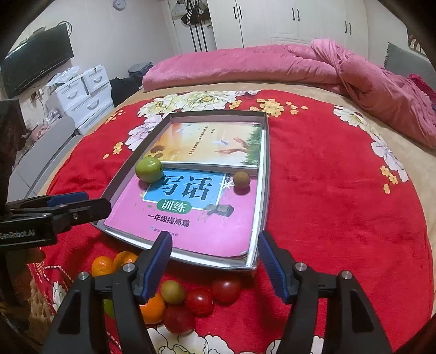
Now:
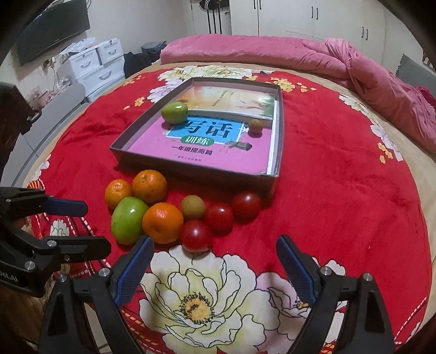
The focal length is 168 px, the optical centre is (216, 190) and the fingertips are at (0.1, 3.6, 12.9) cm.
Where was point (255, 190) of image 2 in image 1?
[235, 275]
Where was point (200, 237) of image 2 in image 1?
[181, 323]
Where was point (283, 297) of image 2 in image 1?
out of view
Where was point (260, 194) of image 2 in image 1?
[240, 276]
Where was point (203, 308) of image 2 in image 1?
out of view
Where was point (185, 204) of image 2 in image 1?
[164, 293]
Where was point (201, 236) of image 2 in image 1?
[182, 323]
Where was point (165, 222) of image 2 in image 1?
[147, 311]
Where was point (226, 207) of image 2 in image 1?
[204, 294]
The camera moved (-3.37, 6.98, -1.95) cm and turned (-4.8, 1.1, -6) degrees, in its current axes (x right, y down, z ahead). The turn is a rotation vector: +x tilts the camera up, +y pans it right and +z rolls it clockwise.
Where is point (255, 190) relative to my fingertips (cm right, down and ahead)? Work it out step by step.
In image 1: (235, 275)
Lens distortion: too large to triangulate
Depth ≈ 17.1 cm
Right of the camera = (x − centre x) × depth ÷ focal length = (255 − 216) × 17.1 ÷ 168 = 4.0 cm
Down from the camera = (y − centre y) × depth ÷ focal length = (190 − 190) × 17.1 ÷ 168 = 0.0 cm
Offset = (right, down, depth) − fingertips = (4.0, 0.0, 17.1) − (0.1, 3.6, 12.9) = (3.9, -3.6, 4.2) cm
Would the fingertips close on that exact spot? no
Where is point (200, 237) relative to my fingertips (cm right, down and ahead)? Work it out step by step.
In image 1: (181, 323)
Lens distortion: too large to triangulate
Depth ≈ 14.5 cm
Right of the camera = (x − centre x) × depth ÷ focal length = (200 − 216) × 14.5 ÷ 168 = -1.4 cm
Down from the camera = (y − centre y) × depth ÷ focal length = (237 − 190) × 14.5 ÷ 168 = 4.1 cm
Offset = (right, down, depth) − fingertips = (-1.4, 4.1, 14.5) − (0.1, 3.6, 12.9) = (-1.5, 0.5, 1.6) cm
Would the fingertips close on that exact spot? maybe
